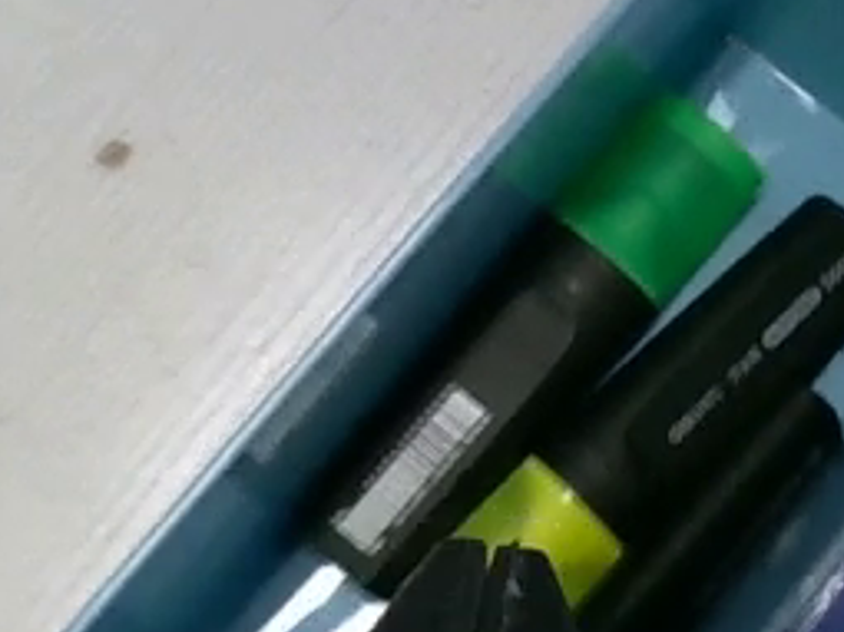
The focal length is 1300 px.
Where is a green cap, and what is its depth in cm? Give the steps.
Location: (653, 203)
Endpoints: (607, 257), (721, 128)
Size in the image = sqrt((721 - 607)^2 + (257 - 128)^2) = 172 px
Actual size ≈ 3.2 cm
Distance = focal length * actual size / size in the image = 1300 * 3.2 / 172 = 24.2 cm
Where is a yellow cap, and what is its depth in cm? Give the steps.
Location: (537, 514)
Endpoints: (494, 493), (598, 585)
Size in the image = sqrt((598 - 494)^2 + (585 - 493)^2) = 139 px
Actual size ≈ 2.4 cm
Distance = focal length * actual size / size in the image = 1300 * 2.4 / 139 = 22.4 cm
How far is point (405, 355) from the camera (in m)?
0.224
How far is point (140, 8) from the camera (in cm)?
25.4
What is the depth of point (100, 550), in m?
0.243
